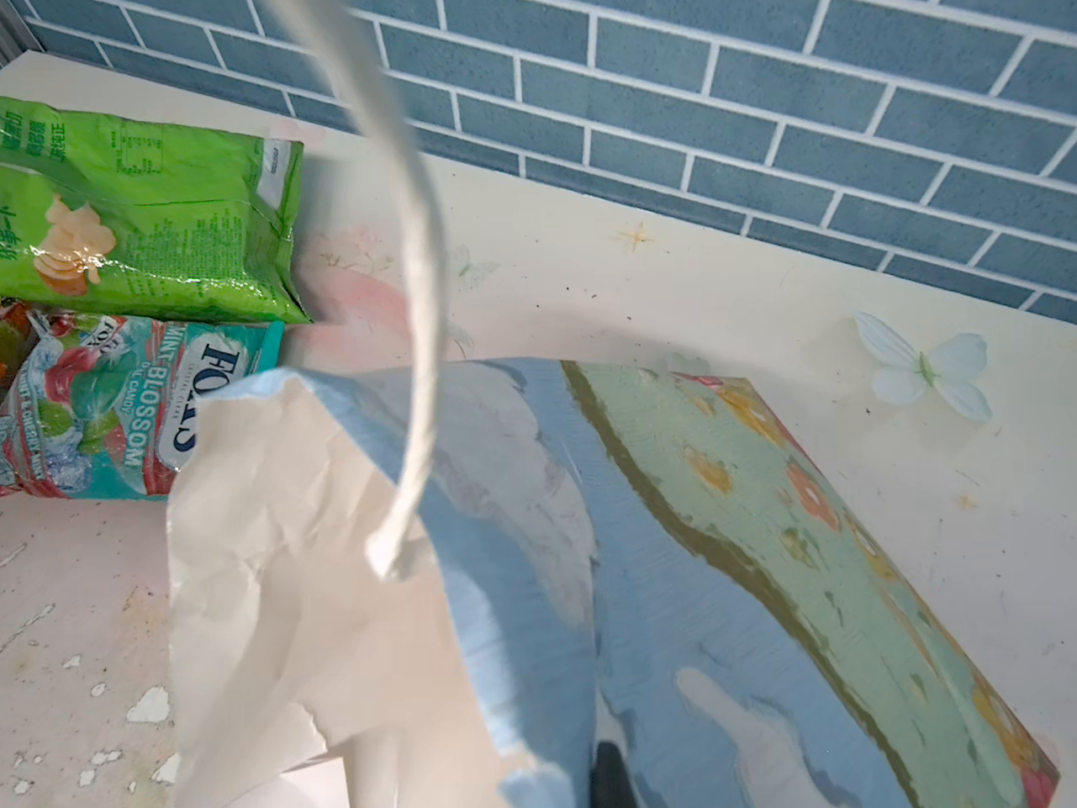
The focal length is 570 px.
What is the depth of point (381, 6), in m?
0.455
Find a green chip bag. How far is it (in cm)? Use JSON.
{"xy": [109, 213], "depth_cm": 36.7}
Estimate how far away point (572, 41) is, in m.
0.435
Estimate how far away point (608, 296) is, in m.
0.464
